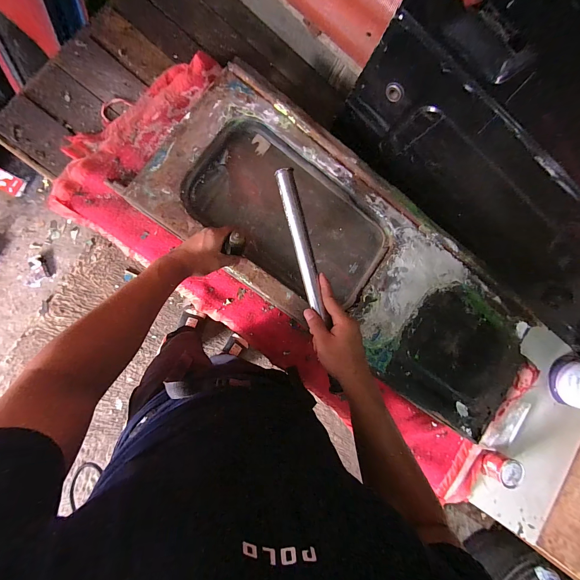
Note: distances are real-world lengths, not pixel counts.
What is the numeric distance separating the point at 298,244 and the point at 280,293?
8.83 inches

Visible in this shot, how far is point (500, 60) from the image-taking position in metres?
0.41

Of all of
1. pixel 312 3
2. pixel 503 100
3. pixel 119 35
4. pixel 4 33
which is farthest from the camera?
pixel 4 33

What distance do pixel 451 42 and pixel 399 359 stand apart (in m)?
0.59

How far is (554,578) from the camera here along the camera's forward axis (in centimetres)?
115.4

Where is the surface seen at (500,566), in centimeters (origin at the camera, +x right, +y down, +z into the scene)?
(98.1, 129.2, 133.2)

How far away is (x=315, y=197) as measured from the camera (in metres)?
0.66

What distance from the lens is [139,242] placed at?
0.63 meters

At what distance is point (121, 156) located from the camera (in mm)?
624

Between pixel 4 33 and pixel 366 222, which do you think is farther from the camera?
pixel 4 33

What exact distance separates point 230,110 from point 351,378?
23.23 inches

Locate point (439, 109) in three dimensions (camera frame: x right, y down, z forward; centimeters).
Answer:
(27.0, -32.4, 51.4)

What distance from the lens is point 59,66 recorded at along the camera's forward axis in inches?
24.76

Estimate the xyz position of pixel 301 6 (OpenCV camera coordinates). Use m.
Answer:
(0.024, -0.588, 0.593)

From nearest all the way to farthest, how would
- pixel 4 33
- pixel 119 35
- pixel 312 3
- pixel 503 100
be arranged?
pixel 503 100
pixel 312 3
pixel 119 35
pixel 4 33

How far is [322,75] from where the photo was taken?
2.457ft

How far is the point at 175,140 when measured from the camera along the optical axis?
0.59m

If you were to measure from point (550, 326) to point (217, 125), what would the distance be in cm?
109.9

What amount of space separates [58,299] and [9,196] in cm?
49.6

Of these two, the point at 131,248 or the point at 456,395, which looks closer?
the point at 131,248

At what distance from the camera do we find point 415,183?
68.2 centimetres

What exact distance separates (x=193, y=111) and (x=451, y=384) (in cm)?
86.0

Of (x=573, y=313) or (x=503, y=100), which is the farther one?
(x=573, y=313)
